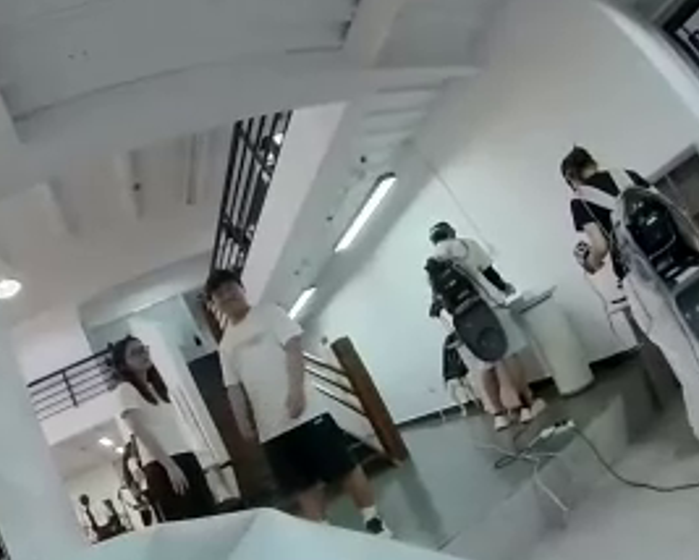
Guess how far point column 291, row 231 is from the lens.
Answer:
Somewhere near 403.1cm.
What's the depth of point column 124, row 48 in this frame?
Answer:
The camera is 172.7cm from point column 124, row 48.
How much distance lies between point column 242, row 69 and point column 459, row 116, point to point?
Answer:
Estimated: 211.6cm.
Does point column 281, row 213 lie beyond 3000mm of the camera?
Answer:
Yes
